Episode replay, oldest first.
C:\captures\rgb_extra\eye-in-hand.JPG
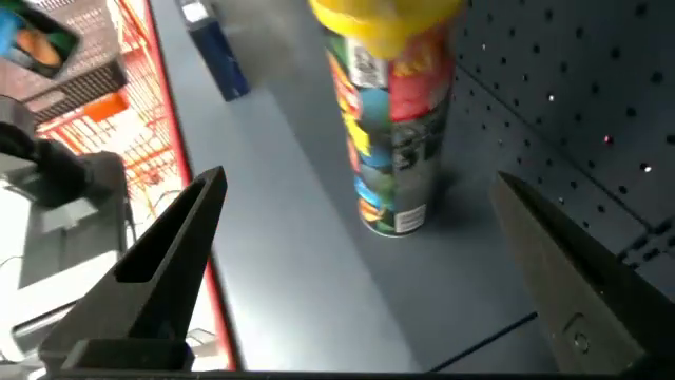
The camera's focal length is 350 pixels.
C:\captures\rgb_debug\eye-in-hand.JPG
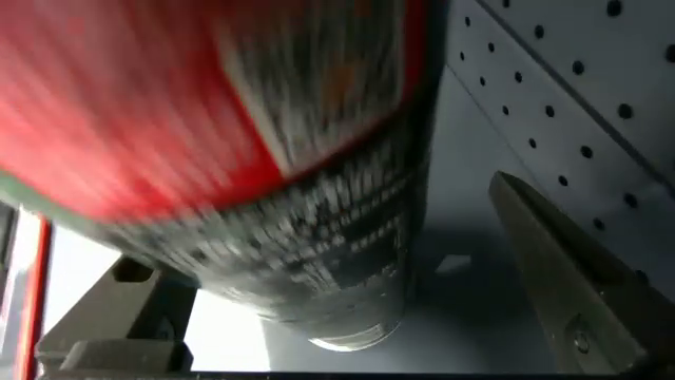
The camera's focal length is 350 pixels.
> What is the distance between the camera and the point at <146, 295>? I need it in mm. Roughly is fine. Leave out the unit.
73
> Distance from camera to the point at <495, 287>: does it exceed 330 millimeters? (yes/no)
no
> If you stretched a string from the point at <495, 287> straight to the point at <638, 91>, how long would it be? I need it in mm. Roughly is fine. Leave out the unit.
101
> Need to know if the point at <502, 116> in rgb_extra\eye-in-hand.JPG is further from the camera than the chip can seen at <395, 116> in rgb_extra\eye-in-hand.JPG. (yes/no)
yes
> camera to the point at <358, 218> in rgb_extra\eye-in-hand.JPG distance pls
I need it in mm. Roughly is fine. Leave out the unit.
329
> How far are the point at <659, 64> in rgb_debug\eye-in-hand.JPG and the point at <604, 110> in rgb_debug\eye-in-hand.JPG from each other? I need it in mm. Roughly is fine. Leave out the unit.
27
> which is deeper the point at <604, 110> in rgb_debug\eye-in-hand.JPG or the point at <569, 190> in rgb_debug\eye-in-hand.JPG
point at <569, 190> in rgb_debug\eye-in-hand.JPG
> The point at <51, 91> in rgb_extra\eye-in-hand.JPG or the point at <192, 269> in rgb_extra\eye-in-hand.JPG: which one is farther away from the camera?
point at <51, 91> in rgb_extra\eye-in-hand.JPG
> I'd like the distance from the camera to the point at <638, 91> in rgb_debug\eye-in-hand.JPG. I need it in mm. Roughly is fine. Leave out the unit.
117
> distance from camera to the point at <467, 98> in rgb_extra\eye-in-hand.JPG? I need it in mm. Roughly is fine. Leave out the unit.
343
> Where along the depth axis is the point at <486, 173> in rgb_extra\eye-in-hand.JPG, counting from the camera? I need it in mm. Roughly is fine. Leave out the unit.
331
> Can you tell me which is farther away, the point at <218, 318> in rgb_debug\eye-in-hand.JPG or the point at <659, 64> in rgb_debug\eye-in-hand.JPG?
point at <218, 318> in rgb_debug\eye-in-hand.JPG
